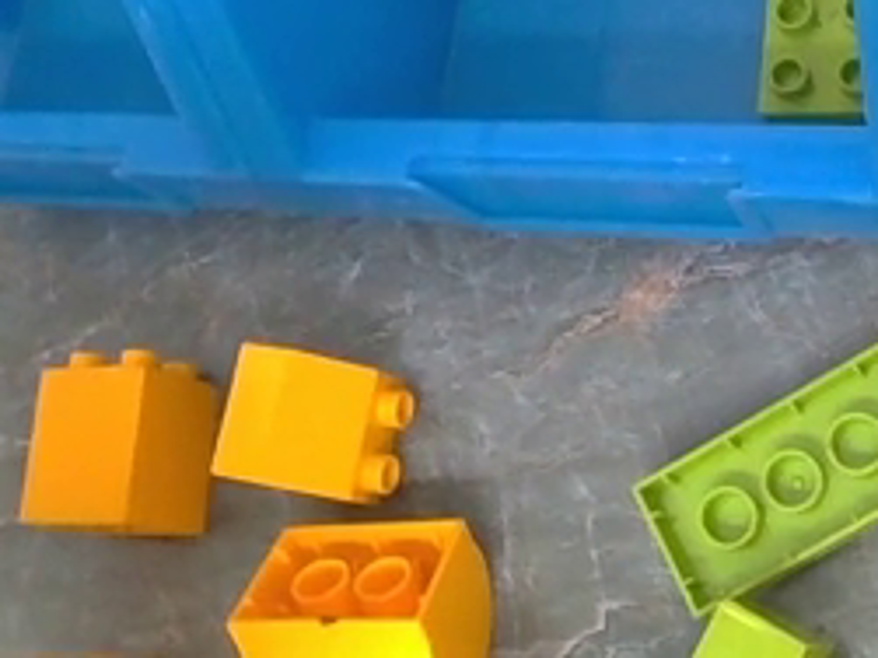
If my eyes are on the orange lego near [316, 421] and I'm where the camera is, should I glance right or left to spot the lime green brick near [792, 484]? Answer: right
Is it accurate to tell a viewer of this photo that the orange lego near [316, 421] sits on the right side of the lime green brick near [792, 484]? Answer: no
